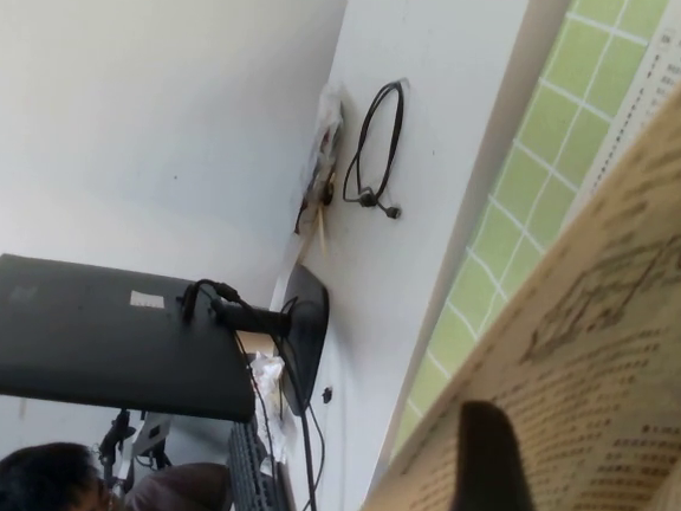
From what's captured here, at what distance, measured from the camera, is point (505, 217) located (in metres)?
0.393

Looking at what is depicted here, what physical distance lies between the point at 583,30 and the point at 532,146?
61 mm

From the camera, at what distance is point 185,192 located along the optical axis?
39.58 inches

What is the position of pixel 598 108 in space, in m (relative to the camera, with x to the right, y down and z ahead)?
(0.119, -0.068, 0.329)

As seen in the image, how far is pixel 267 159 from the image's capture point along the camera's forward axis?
101.1 centimetres

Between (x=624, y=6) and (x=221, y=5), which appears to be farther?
(x=221, y=5)

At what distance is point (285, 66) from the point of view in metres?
0.964

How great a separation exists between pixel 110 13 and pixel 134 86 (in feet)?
0.302

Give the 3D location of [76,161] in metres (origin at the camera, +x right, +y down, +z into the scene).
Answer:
(-0.353, -0.126, 0.958)

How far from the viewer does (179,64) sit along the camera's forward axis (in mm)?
931

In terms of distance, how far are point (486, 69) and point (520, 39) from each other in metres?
0.040

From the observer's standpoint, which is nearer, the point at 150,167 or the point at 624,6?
the point at 624,6

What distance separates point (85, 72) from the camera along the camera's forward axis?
91.2 centimetres

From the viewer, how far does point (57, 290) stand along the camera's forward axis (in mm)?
719

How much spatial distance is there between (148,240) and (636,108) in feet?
2.725

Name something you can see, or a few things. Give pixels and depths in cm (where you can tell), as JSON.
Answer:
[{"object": "monitor", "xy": [105, 337], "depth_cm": 66.1}, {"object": "seated person", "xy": [39, 489]}]

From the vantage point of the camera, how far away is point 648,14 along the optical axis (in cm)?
30.6

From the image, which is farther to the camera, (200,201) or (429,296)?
(200,201)
